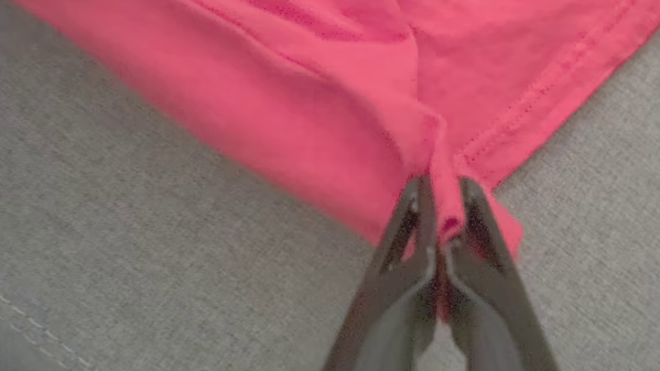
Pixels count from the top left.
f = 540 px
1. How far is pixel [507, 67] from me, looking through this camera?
16.7cm
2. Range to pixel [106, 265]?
17.7cm
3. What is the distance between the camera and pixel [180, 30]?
15.9cm
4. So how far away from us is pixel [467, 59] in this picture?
16.8cm
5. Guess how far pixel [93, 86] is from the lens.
17.5cm
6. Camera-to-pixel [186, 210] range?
17.2cm
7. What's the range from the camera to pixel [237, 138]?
15.4cm
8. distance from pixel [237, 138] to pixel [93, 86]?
5.2cm
